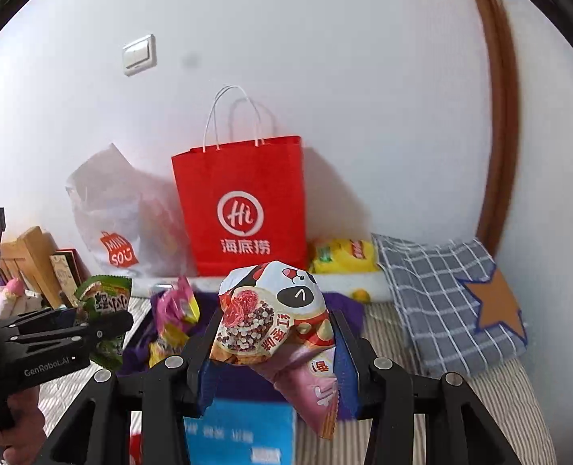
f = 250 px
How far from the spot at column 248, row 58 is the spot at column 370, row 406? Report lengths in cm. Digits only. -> 52.0
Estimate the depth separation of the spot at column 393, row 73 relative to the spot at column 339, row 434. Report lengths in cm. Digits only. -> 16.9
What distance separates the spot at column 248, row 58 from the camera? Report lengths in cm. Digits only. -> 38.8
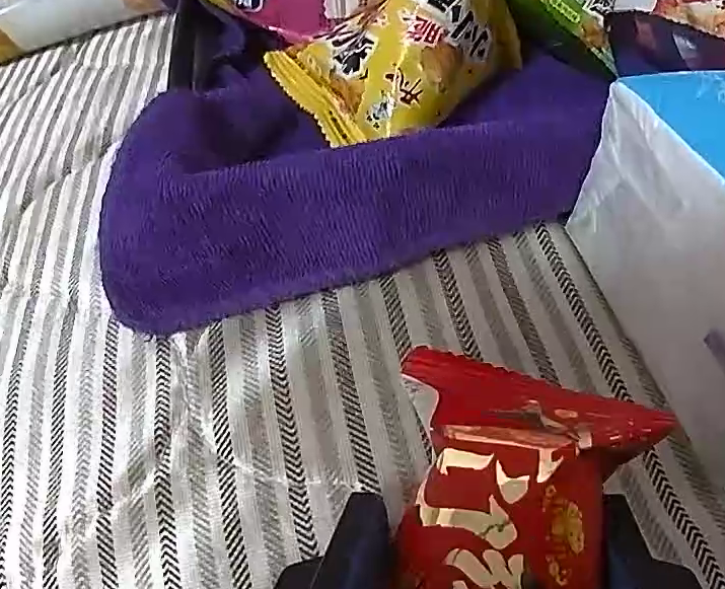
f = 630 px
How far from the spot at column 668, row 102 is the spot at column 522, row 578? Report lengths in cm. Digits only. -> 10.3
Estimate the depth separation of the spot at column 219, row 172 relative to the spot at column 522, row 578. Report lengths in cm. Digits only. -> 5.2
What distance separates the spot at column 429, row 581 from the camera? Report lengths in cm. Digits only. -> 9.6
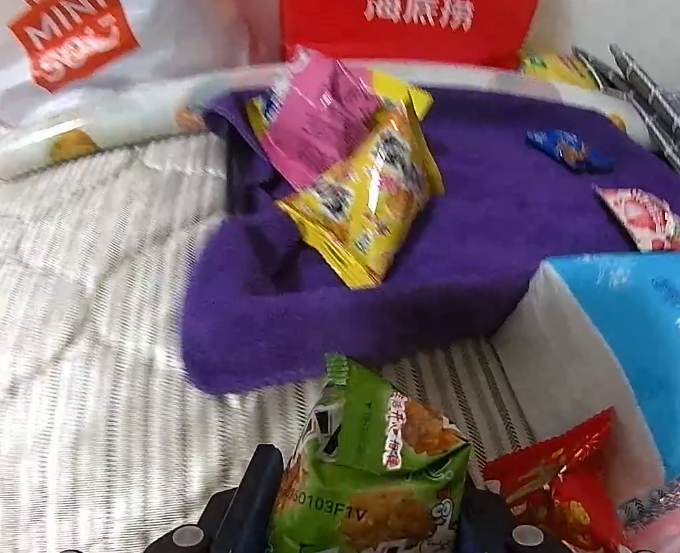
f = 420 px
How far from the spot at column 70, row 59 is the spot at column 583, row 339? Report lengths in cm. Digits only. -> 36.7
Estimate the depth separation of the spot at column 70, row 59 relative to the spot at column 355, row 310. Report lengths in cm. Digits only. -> 10.2
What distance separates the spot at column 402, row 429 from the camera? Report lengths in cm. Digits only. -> 8.1
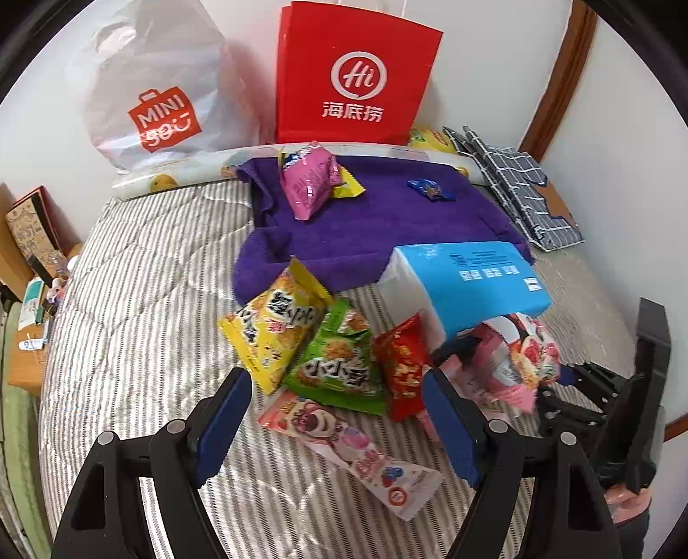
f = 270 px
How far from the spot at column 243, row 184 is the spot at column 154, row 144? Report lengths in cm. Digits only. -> 15.3
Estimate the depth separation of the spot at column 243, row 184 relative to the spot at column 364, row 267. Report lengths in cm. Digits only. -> 11.3
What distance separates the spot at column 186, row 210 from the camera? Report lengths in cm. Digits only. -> 29.2
